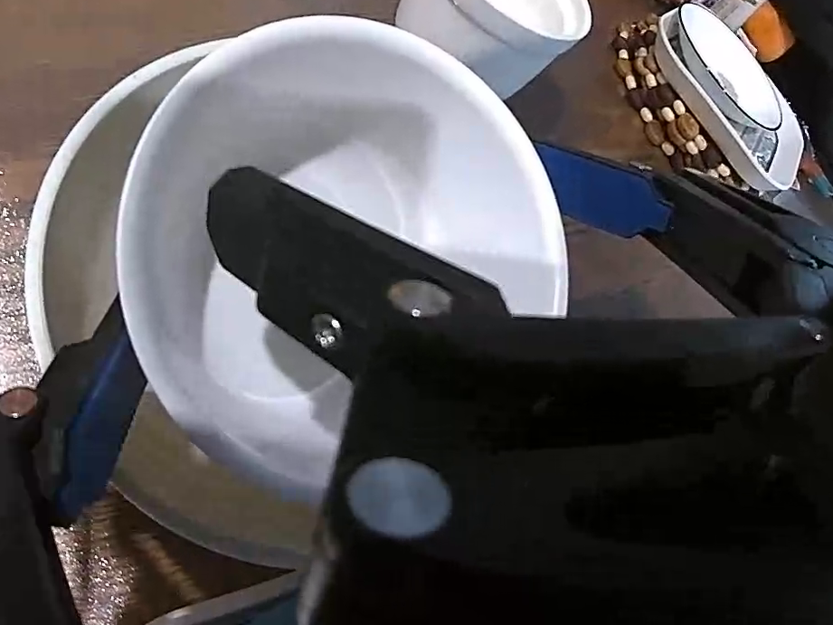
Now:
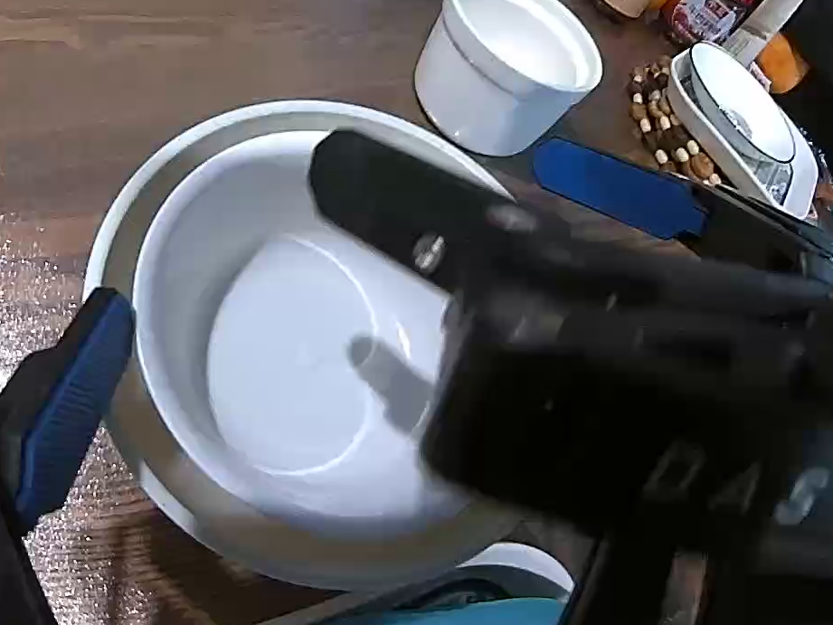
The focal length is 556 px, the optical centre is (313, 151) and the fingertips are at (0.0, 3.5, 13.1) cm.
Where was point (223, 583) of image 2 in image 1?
[201, 552]
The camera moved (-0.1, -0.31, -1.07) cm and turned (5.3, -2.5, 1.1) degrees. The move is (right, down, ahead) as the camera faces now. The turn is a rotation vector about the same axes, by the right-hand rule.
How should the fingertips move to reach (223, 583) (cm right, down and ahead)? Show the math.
In image 1: (201, 552)
Lens distortion: too large to triangulate
Depth ≈ 12.9 cm
Right of the camera ≈ -2.7 cm
Down from the camera ≈ 13.1 cm
Offset = (right, down, depth) - fingertips = (-2.7, 13.1, 12.9) - (0.0, 3.5, 13.1) = (-2.7, 9.6, -0.2) cm
Would the fingertips close on that exact spot? no
